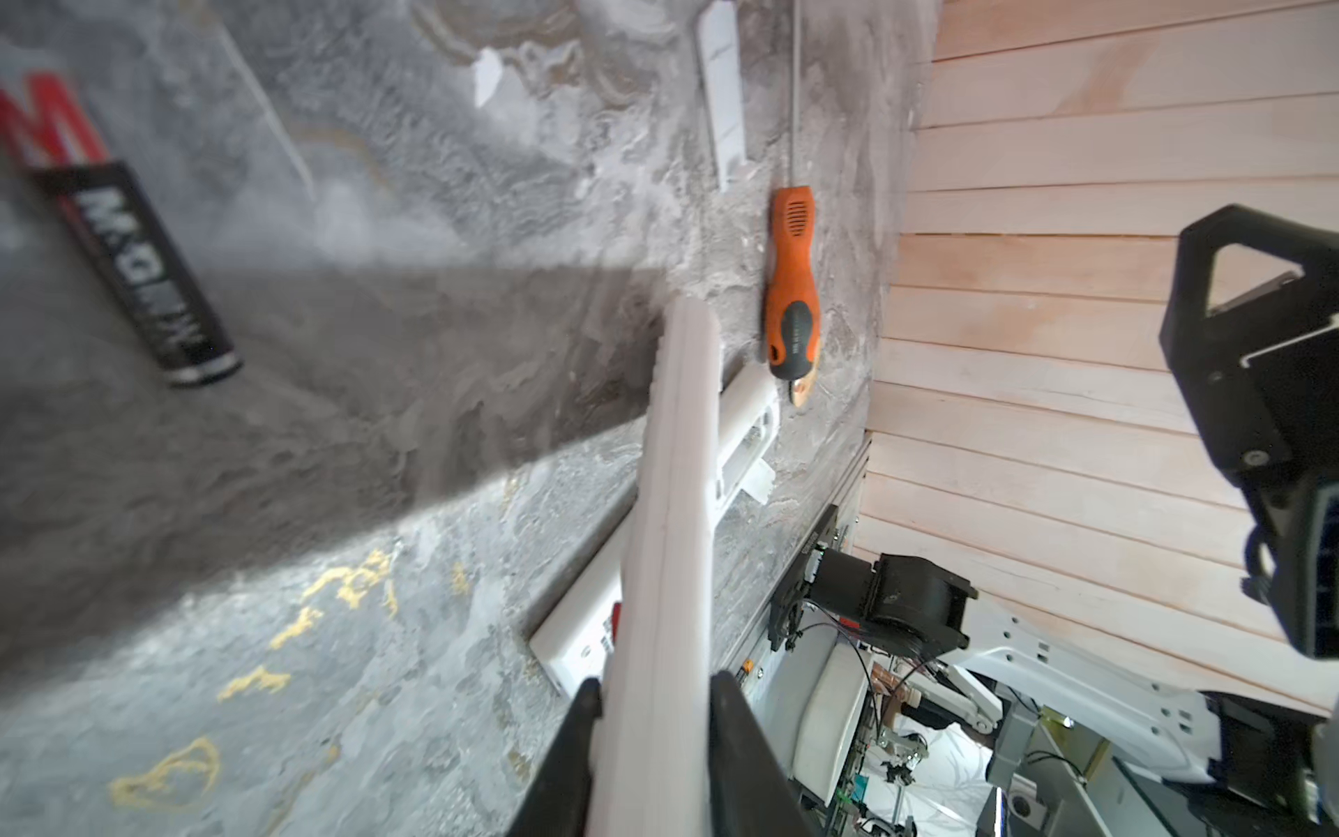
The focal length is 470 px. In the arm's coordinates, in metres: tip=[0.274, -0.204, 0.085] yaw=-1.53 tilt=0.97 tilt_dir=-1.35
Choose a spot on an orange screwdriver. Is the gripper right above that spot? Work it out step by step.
Orange screwdriver: at (792, 318)
Going straight down, the gripper lands at: (438, 574)
Error right in the image ≈ 0.213 m
Error up in the image ≈ 0.051 m
Image right, in the arm's axes = (cos(yaw), sin(yaw)) = (cos(-1.53), sin(-1.53)) = (0.041, -0.999)
Image up, in the arm's axes = (-sin(yaw), cos(yaw)) = (0.999, 0.041)
Move = error right × image right + error up × image up = 0.213 × (0.041, -0.999) + 0.051 × (0.999, 0.041) = (0.060, -0.211) m
Goal = tip + move = (0.274, -0.204) + (0.060, -0.211) = (0.334, -0.415) m
Distance to move = √(0.060² + (-0.211)²) = 0.219 m
Lined up (within 0.02 m)? 0.219 ≥ 0.02, so no
